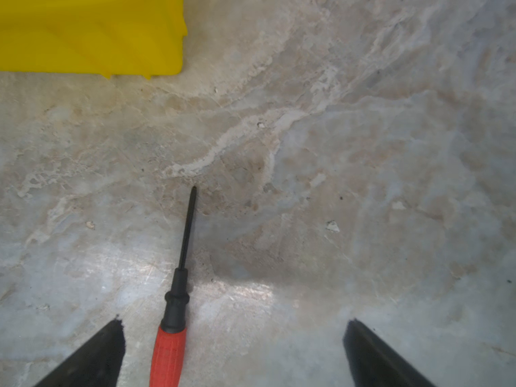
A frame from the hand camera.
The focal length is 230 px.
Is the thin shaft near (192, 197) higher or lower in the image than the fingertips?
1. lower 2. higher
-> 2
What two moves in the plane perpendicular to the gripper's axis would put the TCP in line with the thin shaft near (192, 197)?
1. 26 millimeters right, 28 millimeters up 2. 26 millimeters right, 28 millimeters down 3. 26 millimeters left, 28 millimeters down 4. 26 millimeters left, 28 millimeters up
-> 4
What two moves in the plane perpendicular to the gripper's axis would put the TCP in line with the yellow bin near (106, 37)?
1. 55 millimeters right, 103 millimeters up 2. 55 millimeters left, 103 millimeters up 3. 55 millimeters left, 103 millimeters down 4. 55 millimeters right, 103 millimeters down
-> 2
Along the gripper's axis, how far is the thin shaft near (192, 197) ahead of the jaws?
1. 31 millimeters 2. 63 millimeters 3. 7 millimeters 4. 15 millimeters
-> 2
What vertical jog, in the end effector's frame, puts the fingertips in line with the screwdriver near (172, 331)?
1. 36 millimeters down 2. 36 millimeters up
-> 1
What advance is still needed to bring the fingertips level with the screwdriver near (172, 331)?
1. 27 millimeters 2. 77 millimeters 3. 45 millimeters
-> 1
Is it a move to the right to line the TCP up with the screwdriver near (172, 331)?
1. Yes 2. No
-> 2
